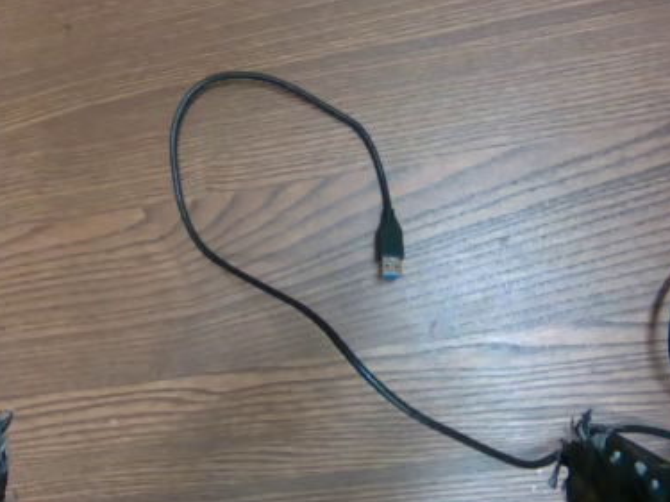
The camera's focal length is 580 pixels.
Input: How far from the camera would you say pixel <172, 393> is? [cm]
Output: 38.6 centimeters.
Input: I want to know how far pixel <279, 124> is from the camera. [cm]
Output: 41.6 centimeters.
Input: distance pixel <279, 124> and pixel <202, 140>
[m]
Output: 0.058 meters.
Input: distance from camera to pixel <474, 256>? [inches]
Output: 15.3 inches.
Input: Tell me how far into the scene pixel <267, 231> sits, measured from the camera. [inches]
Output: 15.8 inches.
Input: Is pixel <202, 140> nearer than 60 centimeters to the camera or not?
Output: Yes.
